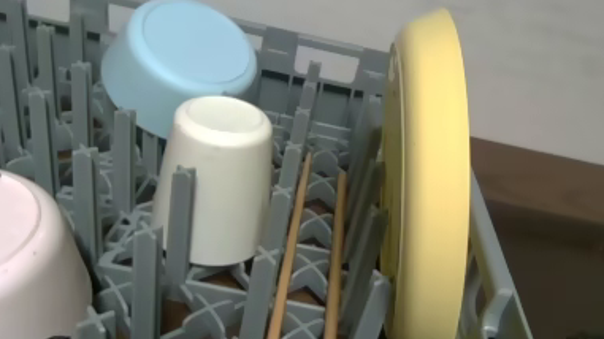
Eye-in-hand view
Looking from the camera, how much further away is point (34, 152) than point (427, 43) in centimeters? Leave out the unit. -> 12.5
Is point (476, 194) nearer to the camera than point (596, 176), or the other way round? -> point (476, 194)
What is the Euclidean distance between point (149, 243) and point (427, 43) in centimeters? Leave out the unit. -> 14.6
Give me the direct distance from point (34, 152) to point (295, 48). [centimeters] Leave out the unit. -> 25.2
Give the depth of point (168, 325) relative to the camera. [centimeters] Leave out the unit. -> 28.7
